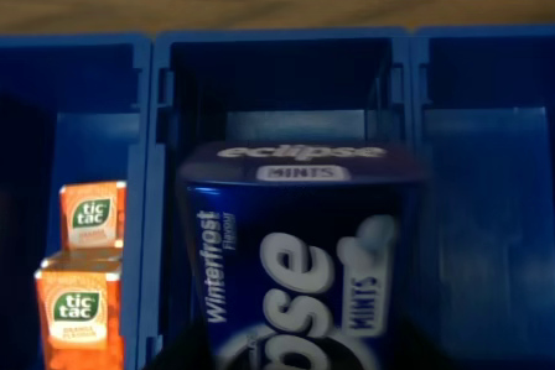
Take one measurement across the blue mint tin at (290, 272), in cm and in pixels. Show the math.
True size ≈ 3.3 cm
Opposite edges: (195, 272), (402, 274)
Size in pixels = √((402 - 195)² + (274 - 272)²) = 207 px
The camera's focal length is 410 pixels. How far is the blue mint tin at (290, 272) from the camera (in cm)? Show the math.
Distance from the camera = focal length × true size / size in pixels = 410 × 3.3 / 207 = 6.5 cm
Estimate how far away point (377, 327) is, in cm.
6.8
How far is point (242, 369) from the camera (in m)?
0.069
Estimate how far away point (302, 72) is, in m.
0.183
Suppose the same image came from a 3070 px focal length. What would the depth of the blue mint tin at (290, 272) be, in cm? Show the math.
Distance from the camera = focal length × true size / size in pixels = 3070 × 3.3 / 207 = 48.9 cm
